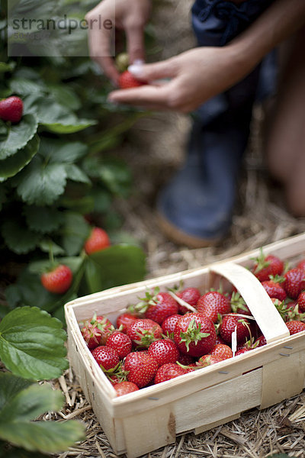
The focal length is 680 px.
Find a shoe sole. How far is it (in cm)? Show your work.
Position in the image: (182, 235)
Edge pixels: (158, 223), (214, 244)
Apparent size = sqrt((214 - 158)**2 + (244 - 223)**2) = 60 px
Real size ~ 7.6 cm
Depth = focal length * real size / apparent size = 680 * 7.6 / 60 = 86.1 cm
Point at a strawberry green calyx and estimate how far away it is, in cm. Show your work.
Position in the image: (193, 333)
Edge pixels: (180, 343), (200, 327)
Apparent size = sqrt((200 - 180)**2 + (343 - 327)**2) = 26 px
Real size ~ 2.2 cm
Depth = focal length * real size / apparent size = 680 * 2.2 / 26 = 57.5 cm
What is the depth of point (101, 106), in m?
0.825
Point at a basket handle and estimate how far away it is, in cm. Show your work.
Position in the image: (255, 299)
Edge pixels: (226, 262), (284, 337)
Apparent size = sqrt((284 - 226)**2 + (337 - 262)**2) = 95 px
Real size ~ 8.1 cm
Depth = focal length * real size / apparent size = 680 * 8.1 / 95 = 58.0 cm
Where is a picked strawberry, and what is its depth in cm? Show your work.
Position in the image: (194, 334)
Edge pixels: (186, 314), (203, 354)
Apparent size = sqrt((203 - 186)**2 + (354 - 314)**2) = 43 px
Real size ~ 3.7 cm
Depth = focal length * real size / apparent size = 680 * 3.7 / 43 = 58.5 cm
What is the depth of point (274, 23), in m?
0.678
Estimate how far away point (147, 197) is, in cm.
93.5
